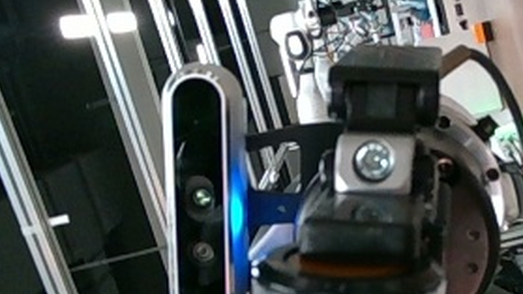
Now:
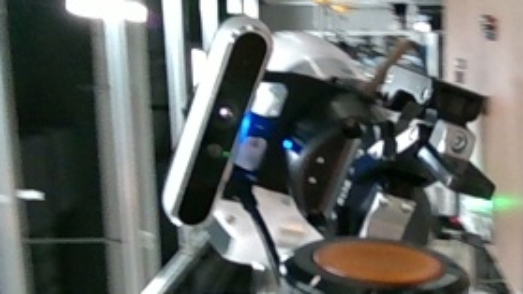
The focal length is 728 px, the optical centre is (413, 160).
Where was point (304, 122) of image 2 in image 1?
moved
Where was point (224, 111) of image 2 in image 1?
moved
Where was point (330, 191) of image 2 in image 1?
moved
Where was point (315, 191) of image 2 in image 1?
moved
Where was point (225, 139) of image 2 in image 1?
moved
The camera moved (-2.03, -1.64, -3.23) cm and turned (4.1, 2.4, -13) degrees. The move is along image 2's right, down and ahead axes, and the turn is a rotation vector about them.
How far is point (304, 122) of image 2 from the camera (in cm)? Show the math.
Match in image 1: it moved, so can't triangulate
Estimated depth ≈ 37.8 cm
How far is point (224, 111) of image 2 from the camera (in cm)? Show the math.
Match in image 1: it moved, so can't triangulate
Estimated depth ≈ 33.7 cm
